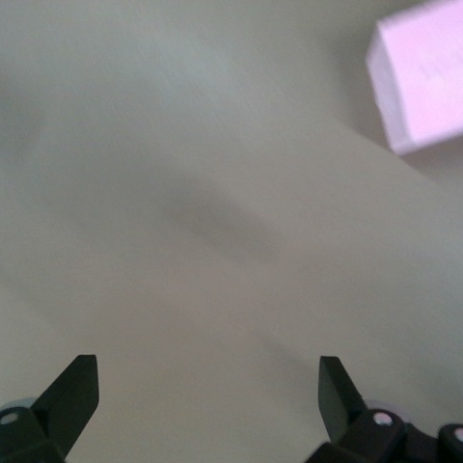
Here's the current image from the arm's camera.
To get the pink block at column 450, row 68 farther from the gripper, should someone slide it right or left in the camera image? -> right
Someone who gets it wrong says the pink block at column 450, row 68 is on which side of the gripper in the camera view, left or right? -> left
